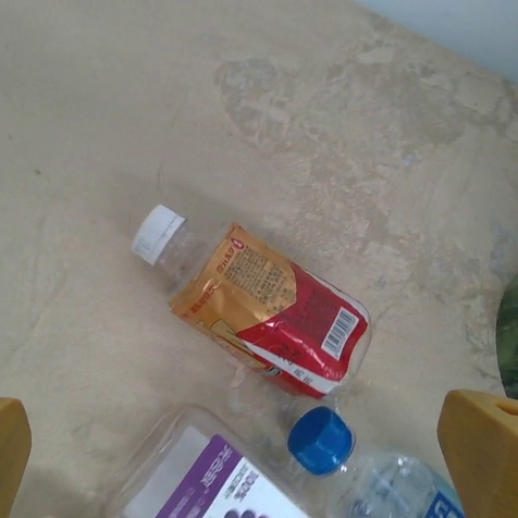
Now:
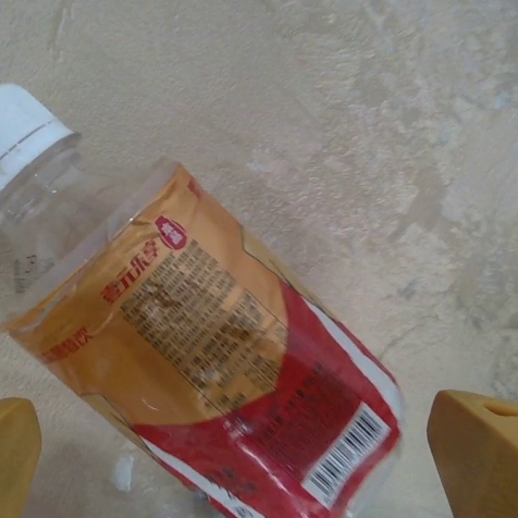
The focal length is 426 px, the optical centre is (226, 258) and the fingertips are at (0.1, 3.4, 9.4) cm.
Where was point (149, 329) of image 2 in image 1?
[237, 281]
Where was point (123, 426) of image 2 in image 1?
[232, 336]
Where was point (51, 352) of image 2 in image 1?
[196, 304]
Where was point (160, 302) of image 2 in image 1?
[239, 270]
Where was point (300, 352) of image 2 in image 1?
[304, 285]
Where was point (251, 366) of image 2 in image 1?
[283, 292]
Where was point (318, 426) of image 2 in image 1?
[321, 318]
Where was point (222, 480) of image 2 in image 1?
[284, 353]
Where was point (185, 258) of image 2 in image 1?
[245, 252]
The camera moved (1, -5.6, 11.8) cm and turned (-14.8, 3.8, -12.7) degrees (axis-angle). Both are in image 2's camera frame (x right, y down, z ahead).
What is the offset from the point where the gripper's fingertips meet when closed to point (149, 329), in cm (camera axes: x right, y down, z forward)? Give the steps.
In image 1: (237, 281)
Lens distortion: small
Without the rotation = (237, 281) rotated by (14.8, -3.8, 12.7) degrees = (216, 169)
Shift in y = 169 - 329 = -160 px
Pixels from centre = 169 - 258 = -89 px
Depth = (focal length * move down - pixels from centre * move ahead) / shift = (426 * (-5.6) - (-89) * 11.8) / (-160) = (-2385.6 - (-1050.2)) / (-160) = -1335.4 / (-160) = 8.3 cm
Right of the camera = (x - centre x) * depth / focal length = (149 - 226) * 8.3 / 426 = -1.5 cm
Down from the camera = (y - centre y) * depth / focal length = (329 - 258) * 8.3 / 426 = 1.4 cm
From the fingertips = (right, down, depth) - fingertips = (-1.5, 1.4, 8.3) - (0.1, 3.4, 9.4) = (-1.6, -2.0, -1.1) cm
Would the fingertips close on that exact spot? no
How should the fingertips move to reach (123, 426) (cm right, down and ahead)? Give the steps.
In image 1: (232, 336)
Lens distortion: small
Without the rotation = (232, 336) rotated by (14.8, -3.8, 12.7) degrees = (199, 222)
Shift in y = 222 - 426 = -204 px
Pixels from centre = 222 - 258 = -36 px
Depth = (focal length * move down - pixels from centre * move ahead) / shift = (426 * (-5.6) - (-36) * 11.8) / (-204) = (-2385.6 - (-424.8)) / (-204) = -1960.8 / (-204) = 9.6 cm
Right of the camera = (x - centre x) * depth / focal length = (123 - 226) * 9.6 / 426 = -2.3 cm
Down from the camera = (y - centre y) * depth / focal length = (426 - 258) * 9.6 / 426 = 3.8 cm
From the fingertips = (right, down, depth) - fingertips = (-2.3, 3.8, 9.6) - (0.1, 3.4, 9.4) = (-2.4, 0.4, 0.2) cm
Would the fingertips close on that exact spot? maybe
